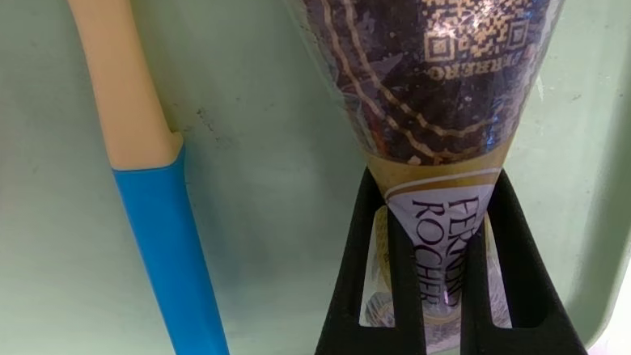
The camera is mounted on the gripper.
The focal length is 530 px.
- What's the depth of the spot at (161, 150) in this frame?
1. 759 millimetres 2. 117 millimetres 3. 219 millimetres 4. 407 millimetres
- 2. 117 millimetres
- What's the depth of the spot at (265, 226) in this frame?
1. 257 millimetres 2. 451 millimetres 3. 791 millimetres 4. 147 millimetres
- 4. 147 millimetres
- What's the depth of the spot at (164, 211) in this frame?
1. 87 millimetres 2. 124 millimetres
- 2. 124 millimetres
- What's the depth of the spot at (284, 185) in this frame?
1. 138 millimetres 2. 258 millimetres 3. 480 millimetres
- 1. 138 millimetres
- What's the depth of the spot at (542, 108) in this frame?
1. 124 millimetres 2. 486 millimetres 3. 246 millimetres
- 1. 124 millimetres
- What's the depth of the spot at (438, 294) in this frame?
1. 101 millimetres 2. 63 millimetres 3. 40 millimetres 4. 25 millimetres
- 1. 101 millimetres
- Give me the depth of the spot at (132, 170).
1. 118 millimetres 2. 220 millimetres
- 1. 118 millimetres
